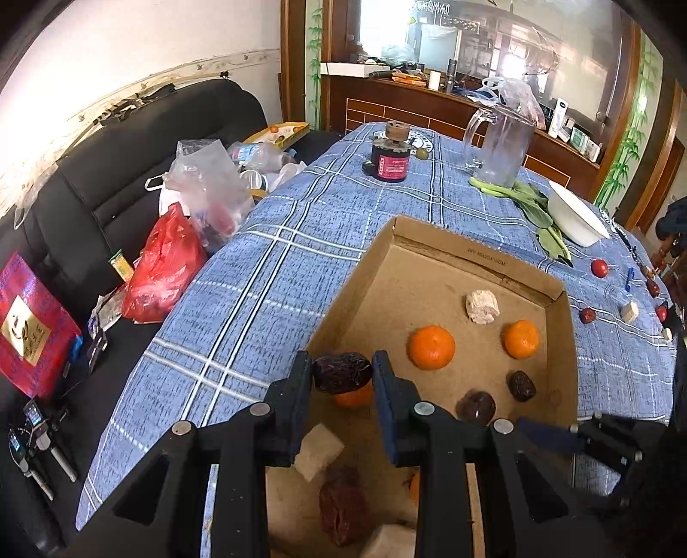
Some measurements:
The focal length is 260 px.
how far away is the shallow cardboard box at column 493, row 262 from the dark jar at column 390, row 157
Reply in plain English.
Around 8.2 inches, point to point.
Work out how far the dark jar at column 390, row 157 is from the camera's viewpoint. Reply in plain English.
Maybe 13.2 inches.
Tell me how far into the scene the dark red date at column 342, row 372 sits, measured from the camera. Reply in plain English.
Depth: 4.4 inches.
Give me the range from the camera to the point at column 194, row 195. Reply in plain English.
Roughly 21.5 inches.
Say the depth of the shallow cardboard box at column 493, row 262. Reply in plain English.
9.1 inches.
Find the distance between the point at column 332, row 514 and the camera. Reply in plain English.
Approximately 4.2 inches.
Any idea how far the dark red date at column 342, row 372 is from the point at column 389, row 408? Reply in plain English.
Estimated: 1.4 inches.
Now determine: the point at column 332, row 201 or the point at column 389, row 408, which is farther from the camera? Reply in plain English.
The point at column 332, row 201 is the more distant one.
